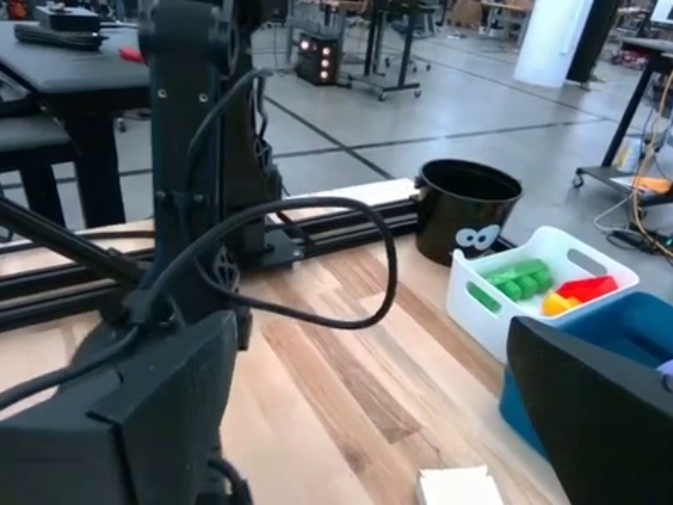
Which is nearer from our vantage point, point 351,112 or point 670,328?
point 670,328

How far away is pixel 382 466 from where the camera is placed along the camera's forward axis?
15.17 inches

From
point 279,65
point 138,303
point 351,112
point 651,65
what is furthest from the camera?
point 279,65

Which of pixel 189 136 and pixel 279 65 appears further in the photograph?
pixel 279 65

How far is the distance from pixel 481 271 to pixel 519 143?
4.015m

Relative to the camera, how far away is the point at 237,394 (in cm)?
43.1

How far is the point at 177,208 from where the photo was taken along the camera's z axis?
27.7 cm

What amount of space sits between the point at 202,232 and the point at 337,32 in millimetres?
5305

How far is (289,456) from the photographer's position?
383 mm

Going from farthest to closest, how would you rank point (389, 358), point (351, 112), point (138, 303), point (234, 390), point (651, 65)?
point (351, 112) > point (651, 65) > point (389, 358) > point (234, 390) > point (138, 303)

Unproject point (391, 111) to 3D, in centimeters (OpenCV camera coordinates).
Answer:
(55.5, -141.7, 458.9)

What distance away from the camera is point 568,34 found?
542.2 cm

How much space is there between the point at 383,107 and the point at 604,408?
4.899 m

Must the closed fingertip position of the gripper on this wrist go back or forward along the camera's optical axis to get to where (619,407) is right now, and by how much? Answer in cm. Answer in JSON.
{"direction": "back", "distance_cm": 3.8}

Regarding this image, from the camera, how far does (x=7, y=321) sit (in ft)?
1.508

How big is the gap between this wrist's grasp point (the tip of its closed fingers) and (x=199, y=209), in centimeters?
20.0

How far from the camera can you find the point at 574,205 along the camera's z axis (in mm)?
3131

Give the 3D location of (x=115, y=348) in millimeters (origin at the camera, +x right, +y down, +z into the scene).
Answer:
(-102, 44, 207)

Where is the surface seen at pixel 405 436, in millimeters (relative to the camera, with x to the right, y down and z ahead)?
(63, 167, 412)

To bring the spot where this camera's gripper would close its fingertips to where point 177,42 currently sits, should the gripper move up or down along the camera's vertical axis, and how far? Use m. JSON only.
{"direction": "up", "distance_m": 0.134}

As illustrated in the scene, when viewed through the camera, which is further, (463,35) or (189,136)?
(463,35)

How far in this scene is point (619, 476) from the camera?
7.2 centimetres

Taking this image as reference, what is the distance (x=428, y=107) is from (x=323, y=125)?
1.470 meters

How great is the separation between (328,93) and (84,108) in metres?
4.496

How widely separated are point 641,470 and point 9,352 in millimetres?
526

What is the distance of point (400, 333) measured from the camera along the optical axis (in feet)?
1.746

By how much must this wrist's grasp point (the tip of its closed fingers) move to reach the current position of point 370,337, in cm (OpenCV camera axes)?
(3.0, 7.8, 41.0)
